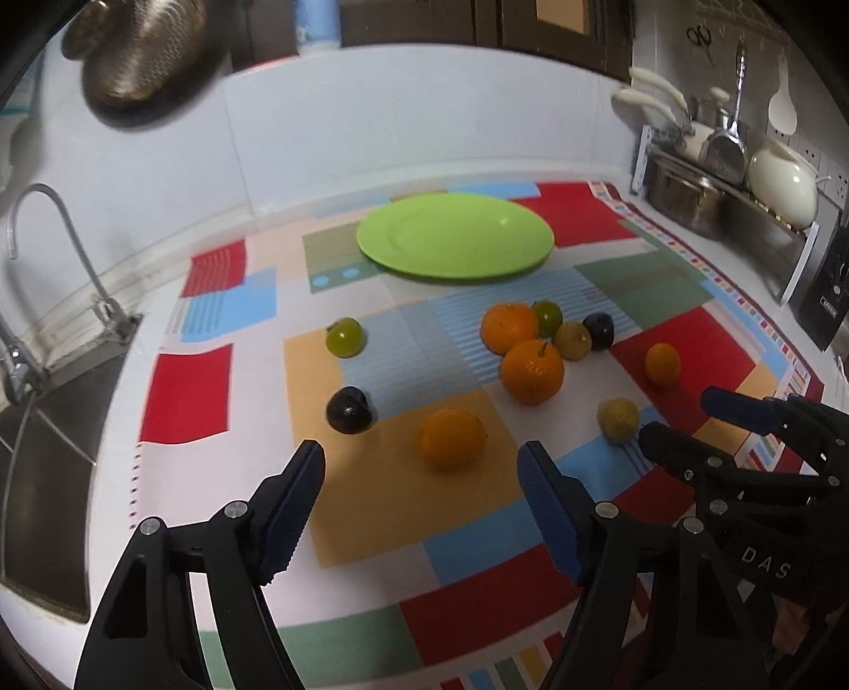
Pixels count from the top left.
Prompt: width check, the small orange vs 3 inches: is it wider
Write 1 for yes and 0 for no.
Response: 0

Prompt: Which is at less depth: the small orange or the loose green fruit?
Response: small orange

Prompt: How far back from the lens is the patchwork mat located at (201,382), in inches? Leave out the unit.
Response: 8.7

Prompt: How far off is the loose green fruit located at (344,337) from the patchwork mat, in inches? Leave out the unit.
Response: 5.1

